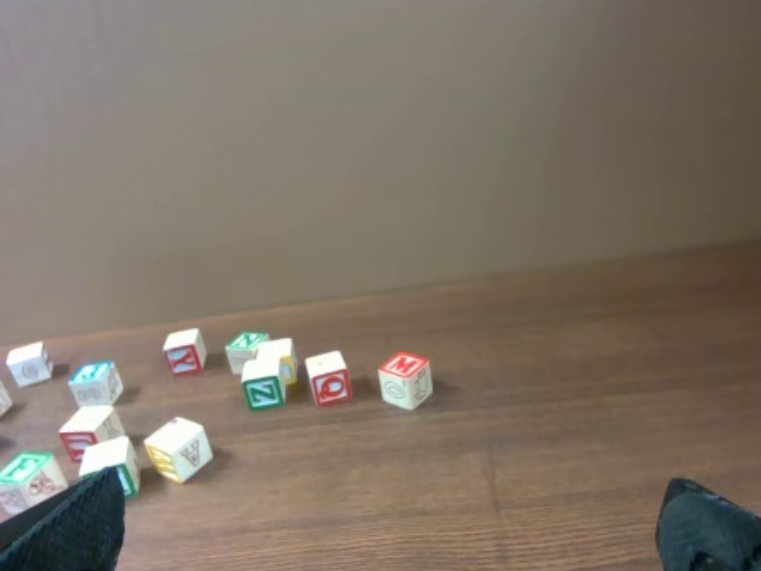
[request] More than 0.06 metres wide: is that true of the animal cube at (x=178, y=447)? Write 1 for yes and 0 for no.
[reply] 0
